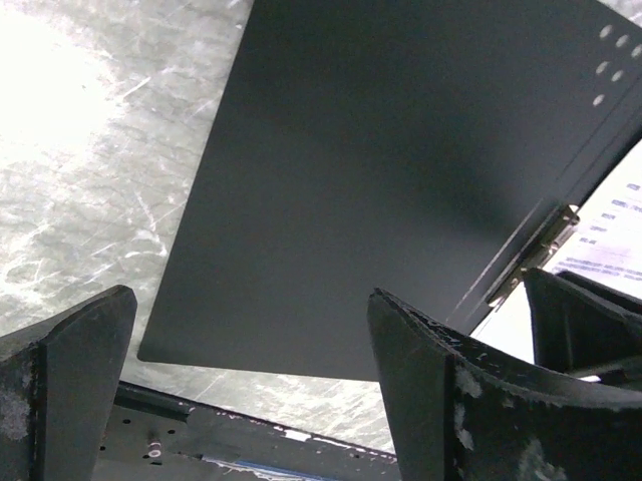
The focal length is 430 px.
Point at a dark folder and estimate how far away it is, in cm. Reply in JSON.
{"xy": [427, 119], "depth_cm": 24.7}
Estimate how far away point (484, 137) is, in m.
0.26
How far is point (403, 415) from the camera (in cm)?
10.9
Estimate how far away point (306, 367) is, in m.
0.36
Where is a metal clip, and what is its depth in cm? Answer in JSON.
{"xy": [558, 227], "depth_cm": 31.9}
